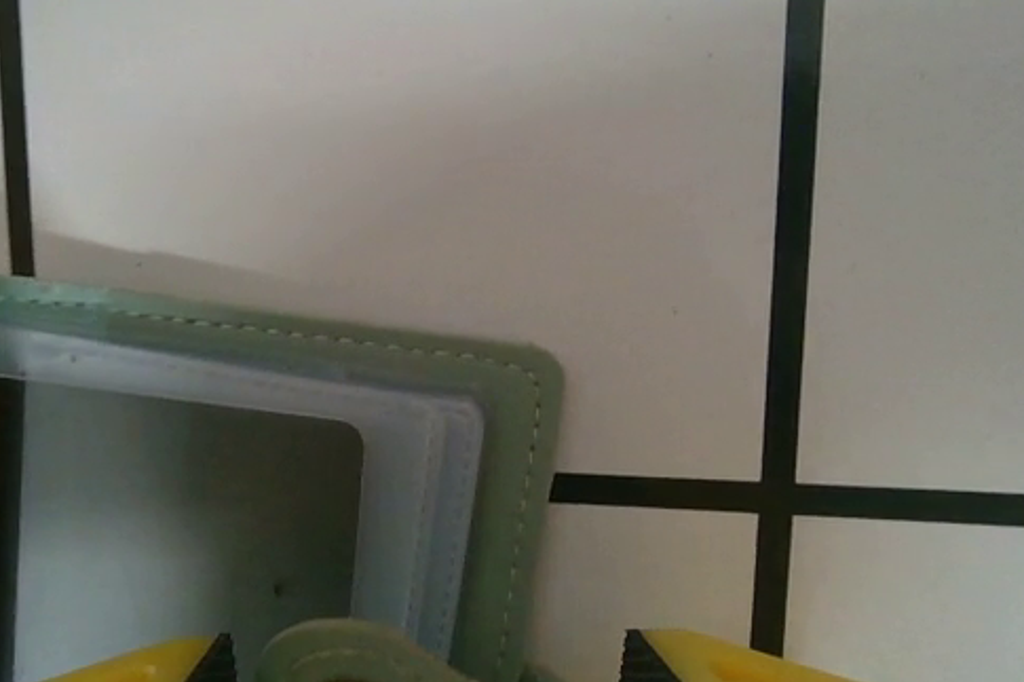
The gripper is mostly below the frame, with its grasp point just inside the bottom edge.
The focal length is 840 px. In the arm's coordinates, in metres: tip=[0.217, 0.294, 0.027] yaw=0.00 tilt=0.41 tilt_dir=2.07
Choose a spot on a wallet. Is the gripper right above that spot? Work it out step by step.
Wallet: pixel (313, 488)
Where the gripper would land: (427, 677)
Offset right in the image ≈ -0.018 m
Offset up in the image ≈ 0.017 m
Image right, in the arm's axes = (cos(yaw), sin(yaw)) = (cos(0.00), sin(0.00)) = (1.000, 0.000)
Image up, in the arm's axes = (-sin(yaw), cos(yaw)) = (0.000, 1.000)
Move = offset right × image right + offset up × image up = -0.018 × (1.000, 0.000) + 0.017 × (0.000, 1.000) = (-0.018, 0.017) m
New position = tip + move = (0.217, 0.294) + (-0.018, 0.017) = (0.199, 0.311) m
Length of the move = √((-0.018)² + 0.017²) = 0.025 m
Lined up (within 0.02 m)? 0.025 ≥ 0.02, so no
